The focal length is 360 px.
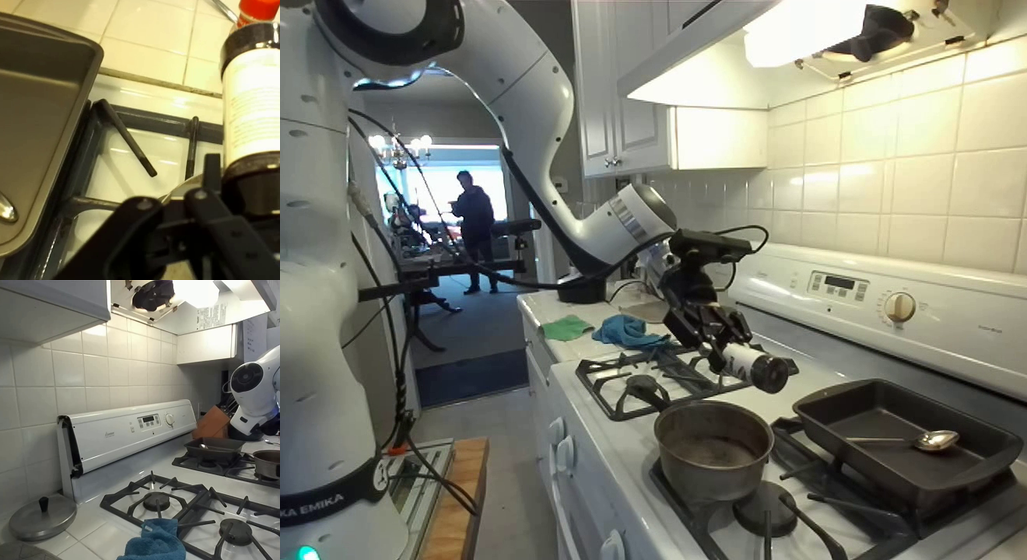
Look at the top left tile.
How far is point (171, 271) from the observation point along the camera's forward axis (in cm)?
28.0

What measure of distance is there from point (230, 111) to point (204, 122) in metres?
0.252

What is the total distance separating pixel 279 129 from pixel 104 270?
0.090m

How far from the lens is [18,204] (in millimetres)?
314

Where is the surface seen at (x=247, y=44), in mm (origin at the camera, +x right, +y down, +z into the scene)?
(54, -48, 176)

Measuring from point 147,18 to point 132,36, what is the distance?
50mm

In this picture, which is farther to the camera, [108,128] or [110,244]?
[108,128]

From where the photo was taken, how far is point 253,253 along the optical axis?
86 millimetres

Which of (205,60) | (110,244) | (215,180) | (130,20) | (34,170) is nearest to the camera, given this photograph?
(110,244)

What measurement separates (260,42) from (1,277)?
25.9 cm

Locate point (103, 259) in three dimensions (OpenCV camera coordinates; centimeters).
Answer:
(-0.9, 3.0, 9.6)

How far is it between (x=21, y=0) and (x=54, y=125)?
23.6cm

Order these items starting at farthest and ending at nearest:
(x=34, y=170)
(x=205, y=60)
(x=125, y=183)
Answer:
(x=205, y=60) → (x=125, y=183) → (x=34, y=170)

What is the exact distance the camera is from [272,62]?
164mm

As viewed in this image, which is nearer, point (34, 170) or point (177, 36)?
point (34, 170)

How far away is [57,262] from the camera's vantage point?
0.315 m

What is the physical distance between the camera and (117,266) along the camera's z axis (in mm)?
94

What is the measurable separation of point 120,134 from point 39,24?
0.135 m

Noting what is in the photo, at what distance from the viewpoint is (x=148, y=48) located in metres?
0.480

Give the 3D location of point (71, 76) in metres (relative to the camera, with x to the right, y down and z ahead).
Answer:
(-0.068, -0.065, 0.390)

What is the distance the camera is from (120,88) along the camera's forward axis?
1.431 ft

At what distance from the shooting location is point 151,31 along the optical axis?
505 millimetres

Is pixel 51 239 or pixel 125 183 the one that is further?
pixel 125 183
